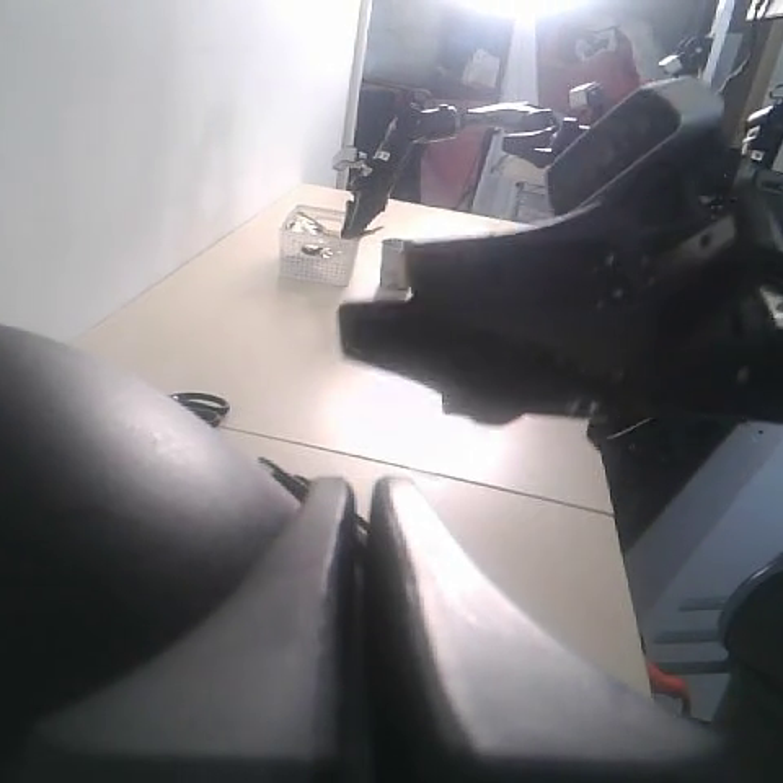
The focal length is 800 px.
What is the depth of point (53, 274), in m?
0.87
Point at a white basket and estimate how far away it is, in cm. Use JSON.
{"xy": [318, 256], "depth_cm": 123.2}
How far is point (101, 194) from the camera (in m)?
0.93
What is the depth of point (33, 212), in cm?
80.3
